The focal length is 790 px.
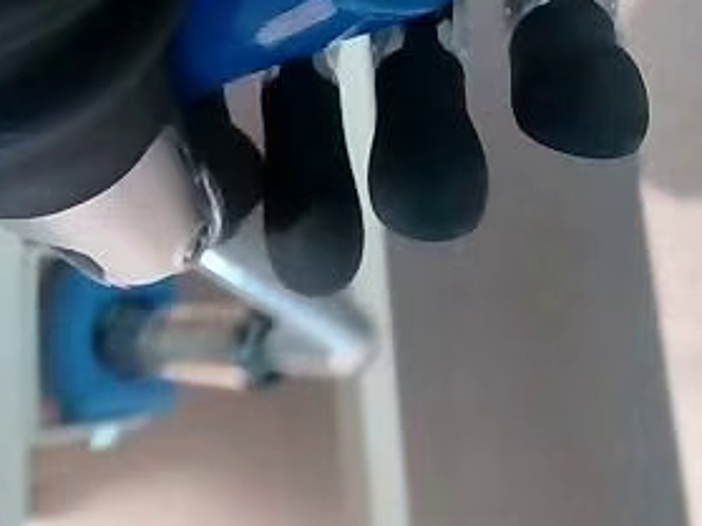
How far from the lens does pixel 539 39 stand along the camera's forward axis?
12.6 cm

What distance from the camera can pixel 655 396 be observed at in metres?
0.549

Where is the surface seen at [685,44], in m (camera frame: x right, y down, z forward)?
(0.221, -0.146, 0.530)

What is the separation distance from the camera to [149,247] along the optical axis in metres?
0.105

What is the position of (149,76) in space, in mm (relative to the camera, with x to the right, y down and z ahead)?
(-21, -19, 81)

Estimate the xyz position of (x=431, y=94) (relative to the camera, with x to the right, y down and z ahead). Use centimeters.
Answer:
(1.3, -2.7, 12.5)

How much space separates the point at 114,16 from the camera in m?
0.068

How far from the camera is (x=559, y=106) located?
0.400ft

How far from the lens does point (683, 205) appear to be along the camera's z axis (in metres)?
0.539

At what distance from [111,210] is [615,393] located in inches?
20.46

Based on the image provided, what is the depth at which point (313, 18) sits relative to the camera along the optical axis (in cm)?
8.8

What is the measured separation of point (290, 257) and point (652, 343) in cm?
47.9

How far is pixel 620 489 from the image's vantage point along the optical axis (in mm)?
554

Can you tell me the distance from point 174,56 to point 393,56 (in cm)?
4.4

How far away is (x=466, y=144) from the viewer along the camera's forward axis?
0.405 feet
